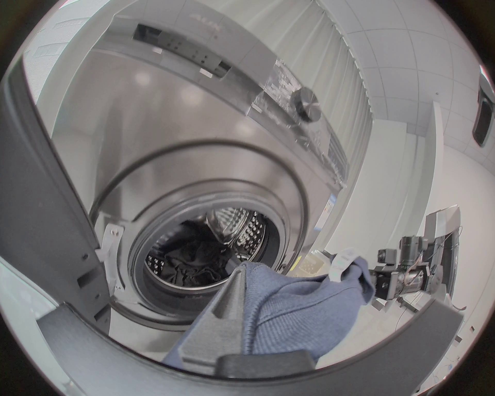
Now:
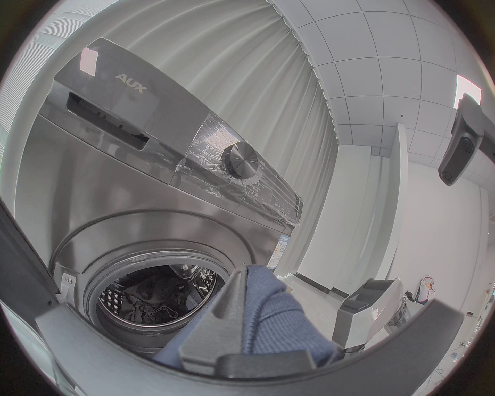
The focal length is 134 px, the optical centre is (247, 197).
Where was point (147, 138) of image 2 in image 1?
[228, 67]
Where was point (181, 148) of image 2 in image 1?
[260, 81]
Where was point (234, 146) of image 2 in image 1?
[302, 90]
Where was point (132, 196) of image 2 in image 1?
[206, 125]
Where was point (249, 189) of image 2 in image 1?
[313, 135]
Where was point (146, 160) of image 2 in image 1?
[223, 88]
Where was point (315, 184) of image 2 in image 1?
[349, 158]
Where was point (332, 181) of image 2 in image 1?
[366, 157]
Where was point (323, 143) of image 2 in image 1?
[358, 114]
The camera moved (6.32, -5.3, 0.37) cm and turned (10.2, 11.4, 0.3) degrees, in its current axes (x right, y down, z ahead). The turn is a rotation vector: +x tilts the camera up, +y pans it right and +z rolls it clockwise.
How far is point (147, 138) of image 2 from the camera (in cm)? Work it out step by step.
Same point in image 1: (228, 67)
Lens distortion: too large to triangulate
Depth ~ 11.9 cm
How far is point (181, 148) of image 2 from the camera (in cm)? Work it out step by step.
Same point in image 1: (260, 81)
Lens distortion: too large to triangulate
Depth ~ 14.3 cm
